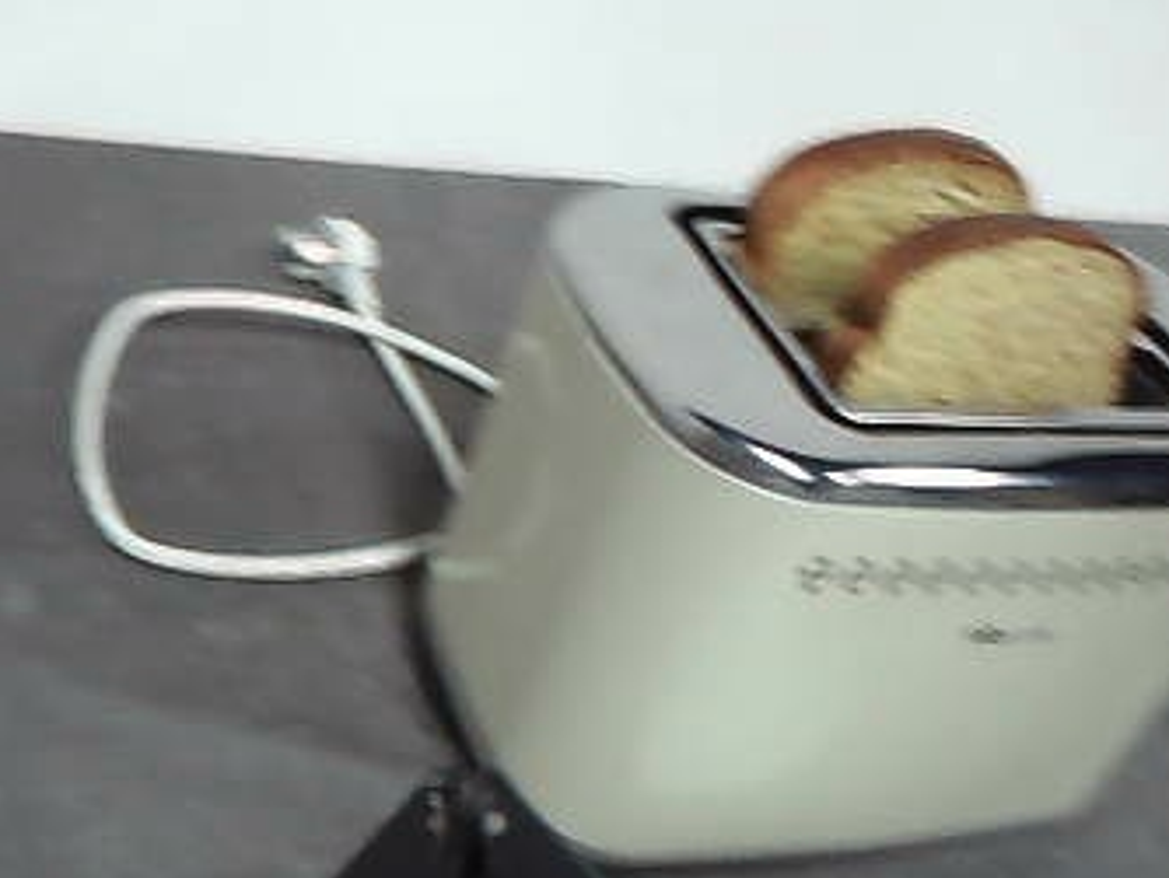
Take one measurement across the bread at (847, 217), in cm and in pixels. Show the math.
Real size ~ 8.1 cm
Opposite edges: (751, 272), (979, 142)
Size in pixels = sqrt((979 - 751)**2 + (272 - 142)**2) = 262 px
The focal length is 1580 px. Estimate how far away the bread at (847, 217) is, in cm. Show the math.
Distance = focal length * real size / size in pixels = 1580 * 8.1 / 262 = 48.8 cm
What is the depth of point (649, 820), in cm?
49.6
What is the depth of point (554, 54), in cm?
87.6
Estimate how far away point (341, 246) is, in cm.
74.2
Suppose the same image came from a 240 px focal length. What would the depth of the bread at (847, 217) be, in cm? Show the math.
Distance = focal length * real size / size in pixels = 240 * 8.1 / 262 = 7.4 cm
